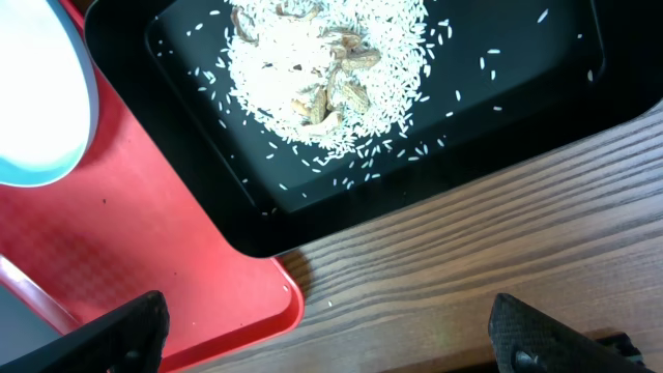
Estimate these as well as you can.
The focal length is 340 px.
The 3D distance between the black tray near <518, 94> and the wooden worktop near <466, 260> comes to 129 mm.
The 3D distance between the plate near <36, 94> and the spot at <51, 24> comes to 59 mm.
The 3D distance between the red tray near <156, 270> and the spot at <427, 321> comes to 258 mm.
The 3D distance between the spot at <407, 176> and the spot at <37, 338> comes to 443 mm.
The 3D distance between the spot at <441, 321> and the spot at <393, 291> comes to 53 mm.
